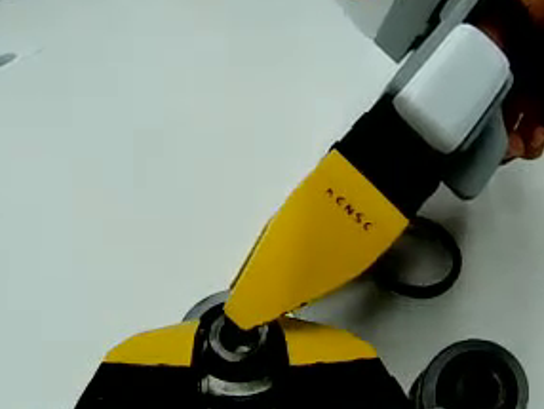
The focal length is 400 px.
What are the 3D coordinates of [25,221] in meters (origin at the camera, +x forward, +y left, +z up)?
(0.183, 0.128, -0.013)

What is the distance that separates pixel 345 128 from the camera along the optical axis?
0.810ft

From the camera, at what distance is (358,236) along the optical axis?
115mm

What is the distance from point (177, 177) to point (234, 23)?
24.4 cm

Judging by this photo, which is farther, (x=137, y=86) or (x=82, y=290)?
(x=137, y=86)

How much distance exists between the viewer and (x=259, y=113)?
0.26m

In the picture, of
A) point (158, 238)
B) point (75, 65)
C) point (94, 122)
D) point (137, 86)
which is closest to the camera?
point (158, 238)

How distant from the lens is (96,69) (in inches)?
12.24

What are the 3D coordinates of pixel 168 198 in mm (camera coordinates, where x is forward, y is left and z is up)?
(201, 53, 2)

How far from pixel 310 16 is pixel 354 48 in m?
0.10

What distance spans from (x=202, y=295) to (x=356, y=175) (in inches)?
3.28

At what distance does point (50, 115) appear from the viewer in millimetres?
257

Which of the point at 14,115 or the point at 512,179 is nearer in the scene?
the point at 512,179

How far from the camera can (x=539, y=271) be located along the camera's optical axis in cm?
16.5

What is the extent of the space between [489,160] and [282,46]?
0.834 feet

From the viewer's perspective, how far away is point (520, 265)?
168mm

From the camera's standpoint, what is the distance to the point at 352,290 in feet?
0.54

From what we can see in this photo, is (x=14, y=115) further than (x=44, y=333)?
Yes

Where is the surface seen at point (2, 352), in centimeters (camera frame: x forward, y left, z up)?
(13.0, 10.6, -6.6)

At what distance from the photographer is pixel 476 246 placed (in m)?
0.18

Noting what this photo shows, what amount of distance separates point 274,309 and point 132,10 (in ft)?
1.49

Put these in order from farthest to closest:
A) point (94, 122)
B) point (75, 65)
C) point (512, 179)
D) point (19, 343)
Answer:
point (75, 65) > point (94, 122) > point (512, 179) > point (19, 343)

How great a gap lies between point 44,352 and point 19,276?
4.4 centimetres
